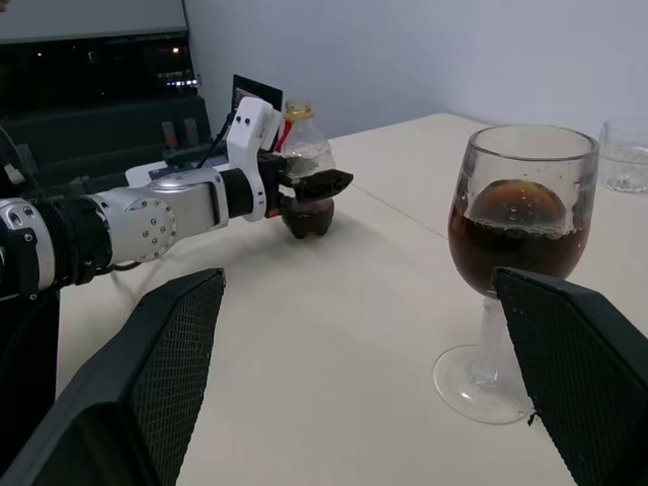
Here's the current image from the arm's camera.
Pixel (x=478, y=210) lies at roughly 19.8 cm from the camera.
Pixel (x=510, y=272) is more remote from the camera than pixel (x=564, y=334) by 2.3 cm.
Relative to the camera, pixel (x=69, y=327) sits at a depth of 35.5 cm.
